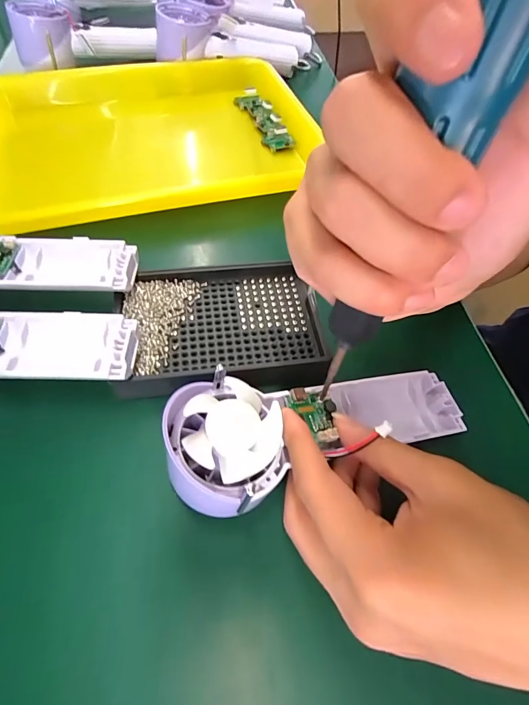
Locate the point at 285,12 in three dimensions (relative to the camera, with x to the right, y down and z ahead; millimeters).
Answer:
(29, -503, 536)

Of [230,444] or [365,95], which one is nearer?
[365,95]

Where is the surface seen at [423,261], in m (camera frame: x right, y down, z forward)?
(0.049, -0.028, 0.115)

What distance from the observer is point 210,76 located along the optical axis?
0.438 meters

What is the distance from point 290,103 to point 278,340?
0.313m

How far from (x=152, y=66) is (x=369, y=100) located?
1.450 ft

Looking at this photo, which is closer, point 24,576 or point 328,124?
point 328,124

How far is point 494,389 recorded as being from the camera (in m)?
0.263

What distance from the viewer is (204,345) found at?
0.239 meters

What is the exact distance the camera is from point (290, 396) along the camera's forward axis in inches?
8.13

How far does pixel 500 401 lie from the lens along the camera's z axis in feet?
0.853

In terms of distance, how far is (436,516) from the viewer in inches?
5.50

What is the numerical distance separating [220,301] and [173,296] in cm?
3.3

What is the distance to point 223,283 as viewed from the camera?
26.9cm

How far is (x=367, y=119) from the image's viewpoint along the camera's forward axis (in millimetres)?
96

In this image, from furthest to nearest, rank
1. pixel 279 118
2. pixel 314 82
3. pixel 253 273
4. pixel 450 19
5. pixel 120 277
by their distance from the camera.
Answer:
pixel 314 82, pixel 279 118, pixel 253 273, pixel 120 277, pixel 450 19

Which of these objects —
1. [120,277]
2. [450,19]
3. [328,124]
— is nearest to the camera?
[450,19]

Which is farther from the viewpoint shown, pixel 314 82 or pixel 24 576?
pixel 314 82

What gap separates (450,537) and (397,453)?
43 mm

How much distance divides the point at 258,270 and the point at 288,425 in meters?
0.134

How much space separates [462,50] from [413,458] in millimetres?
145

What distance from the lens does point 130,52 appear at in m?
0.456

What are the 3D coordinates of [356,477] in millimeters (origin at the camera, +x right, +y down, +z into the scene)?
(51, 70, 204)
